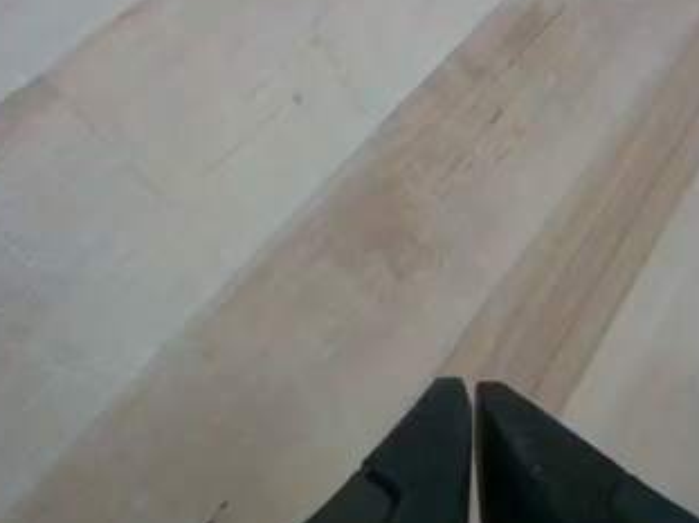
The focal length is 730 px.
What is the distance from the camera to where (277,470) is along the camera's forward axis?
5.58 inches

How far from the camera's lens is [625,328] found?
0.641ft

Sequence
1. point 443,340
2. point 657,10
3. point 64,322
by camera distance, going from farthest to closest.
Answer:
1. point 657,10
2. point 443,340
3. point 64,322

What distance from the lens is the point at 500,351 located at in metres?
0.173

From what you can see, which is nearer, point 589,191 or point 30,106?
point 30,106

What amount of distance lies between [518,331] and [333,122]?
6.8cm

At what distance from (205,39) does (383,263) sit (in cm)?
5.8

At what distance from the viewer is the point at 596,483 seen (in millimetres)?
69

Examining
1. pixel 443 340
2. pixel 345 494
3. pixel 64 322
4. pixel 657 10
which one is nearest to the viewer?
pixel 345 494

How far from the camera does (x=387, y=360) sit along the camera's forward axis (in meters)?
0.157

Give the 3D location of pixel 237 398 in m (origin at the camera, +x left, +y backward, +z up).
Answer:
(0.021, -0.140, -0.026)

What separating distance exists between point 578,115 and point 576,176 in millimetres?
17

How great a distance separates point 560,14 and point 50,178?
140 mm

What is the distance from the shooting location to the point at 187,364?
136 millimetres

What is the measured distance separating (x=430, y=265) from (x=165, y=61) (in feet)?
0.230

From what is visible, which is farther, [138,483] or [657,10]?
[657,10]

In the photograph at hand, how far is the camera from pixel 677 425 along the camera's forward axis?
0.659 ft

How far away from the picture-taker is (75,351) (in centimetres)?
12.6

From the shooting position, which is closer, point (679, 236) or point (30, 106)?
point (30, 106)

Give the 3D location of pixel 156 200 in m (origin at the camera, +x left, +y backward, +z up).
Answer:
(0.035, -0.137, 0.011)

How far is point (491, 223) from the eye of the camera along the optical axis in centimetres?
17.6

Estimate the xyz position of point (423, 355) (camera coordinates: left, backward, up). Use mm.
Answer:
(-17, -162, -21)

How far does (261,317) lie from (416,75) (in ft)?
0.226
